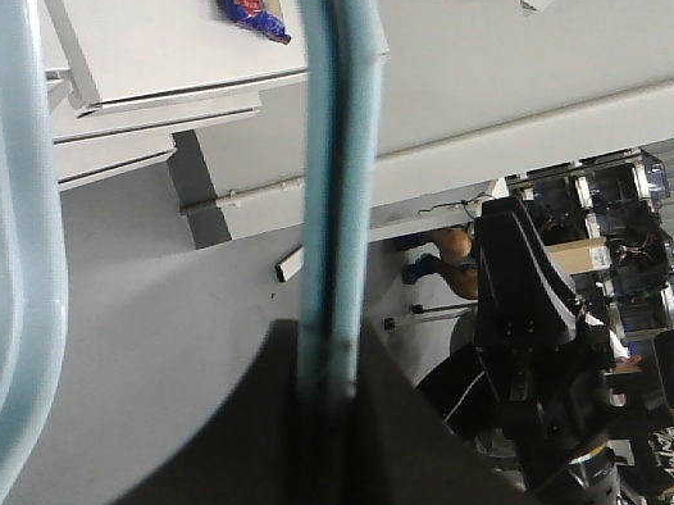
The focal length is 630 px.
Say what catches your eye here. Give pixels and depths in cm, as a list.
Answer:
- handle (337, 154): 8.6 cm

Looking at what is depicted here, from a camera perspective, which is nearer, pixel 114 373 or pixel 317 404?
pixel 317 404

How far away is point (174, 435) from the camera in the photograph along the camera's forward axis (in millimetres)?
1446

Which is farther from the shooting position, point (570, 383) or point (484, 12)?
point (484, 12)

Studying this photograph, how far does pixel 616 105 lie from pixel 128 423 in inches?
45.54

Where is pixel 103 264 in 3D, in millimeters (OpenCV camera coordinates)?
(-493, 25, 1334)

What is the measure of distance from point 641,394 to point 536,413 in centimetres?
5.8

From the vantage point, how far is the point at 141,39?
0.53 m

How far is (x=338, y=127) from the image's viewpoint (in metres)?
0.09

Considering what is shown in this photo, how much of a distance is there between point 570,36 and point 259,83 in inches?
29.09

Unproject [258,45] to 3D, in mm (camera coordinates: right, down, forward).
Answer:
(-90, -237, 706)

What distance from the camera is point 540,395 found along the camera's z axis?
1.157 feet

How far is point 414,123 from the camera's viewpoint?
4.374ft

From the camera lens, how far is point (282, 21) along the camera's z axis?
0.71 metres

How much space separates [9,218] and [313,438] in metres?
0.18

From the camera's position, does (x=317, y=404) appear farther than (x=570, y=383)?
No

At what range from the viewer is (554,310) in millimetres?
344

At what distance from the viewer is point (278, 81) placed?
76.3 centimetres
